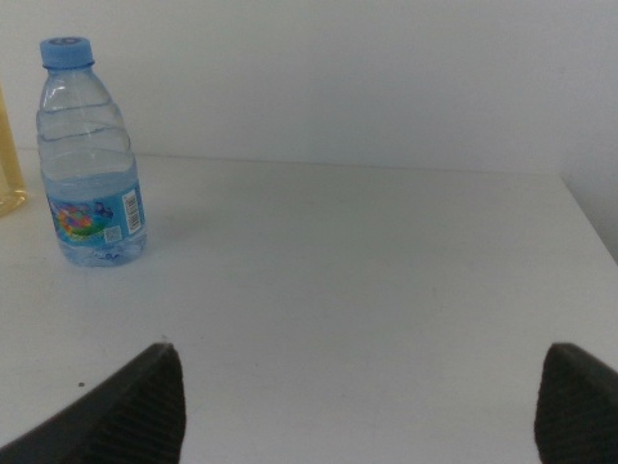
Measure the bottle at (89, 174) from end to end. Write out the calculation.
Real span ≈ 16.3 cm
Opposite edges: (67, 37), (104, 266)
Span in pixels = √((104 − 67)² + (266 − 37)²) = 232 px
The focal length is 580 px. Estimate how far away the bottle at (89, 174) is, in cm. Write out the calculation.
Distance = focal length × real span / span in pixels = 580 × 16.3 / 232 = 40.8 cm
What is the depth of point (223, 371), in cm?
35.0
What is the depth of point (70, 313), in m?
0.396
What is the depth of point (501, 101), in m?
0.590
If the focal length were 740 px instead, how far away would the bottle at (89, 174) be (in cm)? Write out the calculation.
Distance = focal length × real span / span in pixels = 740 × 16.3 / 232 = 52.0 cm
